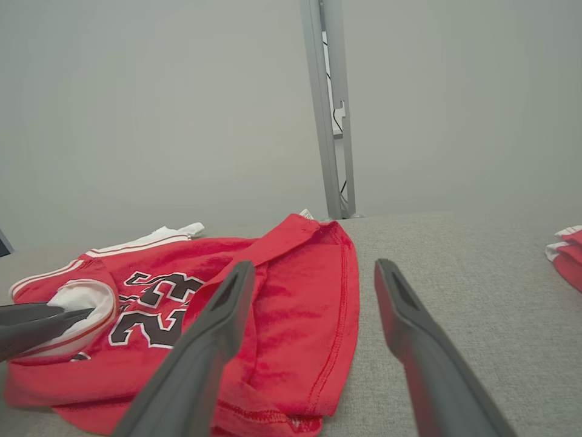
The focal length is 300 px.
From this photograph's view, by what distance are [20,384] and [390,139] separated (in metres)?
0.669

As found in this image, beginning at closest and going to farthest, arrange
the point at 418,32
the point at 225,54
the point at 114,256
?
the point at 114,256
the point at 418,32
the point at 225,54

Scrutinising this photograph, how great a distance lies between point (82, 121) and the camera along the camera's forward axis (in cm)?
72.7

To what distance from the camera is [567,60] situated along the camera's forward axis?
53.2 centimetres

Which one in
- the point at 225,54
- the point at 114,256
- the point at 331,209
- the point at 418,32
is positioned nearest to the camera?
the point at 114,256

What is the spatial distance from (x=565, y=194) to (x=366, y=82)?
51.5cm

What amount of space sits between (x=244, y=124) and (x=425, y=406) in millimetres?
682

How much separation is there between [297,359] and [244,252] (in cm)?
13.4

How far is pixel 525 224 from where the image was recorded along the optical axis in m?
0.340

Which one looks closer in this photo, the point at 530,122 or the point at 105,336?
the point at 105,336

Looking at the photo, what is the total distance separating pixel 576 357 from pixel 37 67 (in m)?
0.988

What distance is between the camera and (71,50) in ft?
2.182

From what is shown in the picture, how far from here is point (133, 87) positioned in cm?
68.1

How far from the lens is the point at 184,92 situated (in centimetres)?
67.1

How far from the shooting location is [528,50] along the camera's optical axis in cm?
54.0

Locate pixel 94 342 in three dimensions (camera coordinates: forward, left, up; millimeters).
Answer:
(254, 167, -105)

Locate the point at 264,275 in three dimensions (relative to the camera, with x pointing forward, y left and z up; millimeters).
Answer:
(274, 24, -53)

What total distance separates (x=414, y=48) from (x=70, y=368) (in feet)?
2.257

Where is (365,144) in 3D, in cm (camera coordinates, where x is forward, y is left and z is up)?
(66.7, -16.6, 16.3)

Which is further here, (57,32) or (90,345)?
(57,32)

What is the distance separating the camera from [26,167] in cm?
79.7

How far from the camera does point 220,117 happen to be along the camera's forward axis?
0.683 meters
